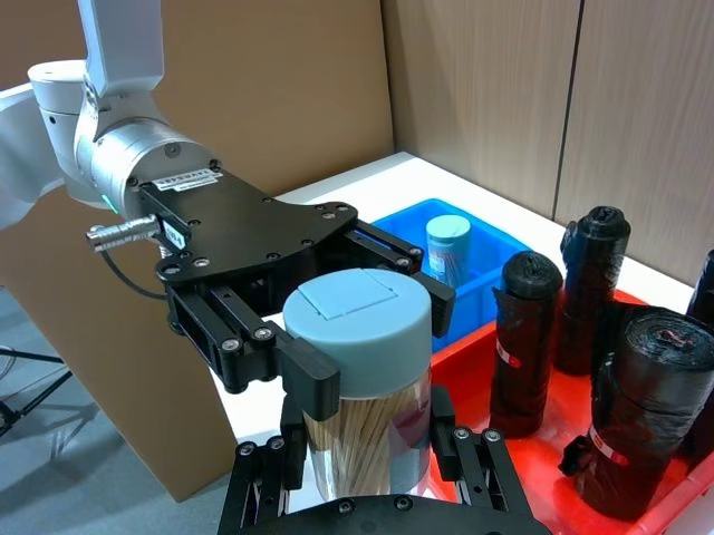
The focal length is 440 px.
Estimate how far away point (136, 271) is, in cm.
73.8
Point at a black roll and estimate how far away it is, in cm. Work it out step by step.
Location: (531, 281)
Edges: (496, 341), (549, 348)
Apparent size = √((549 - 496)² + (348 - 341)²) = 53 px
Actual size ≈ 3.6 cm
Distance from the camera = focal length × actual size / apparent size = 440 × 3.6 / 53 = 29.9 cm
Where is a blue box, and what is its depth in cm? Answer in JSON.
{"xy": [494, 245], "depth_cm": 49.7}
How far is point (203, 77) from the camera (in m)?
0.68
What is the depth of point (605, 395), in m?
0.26
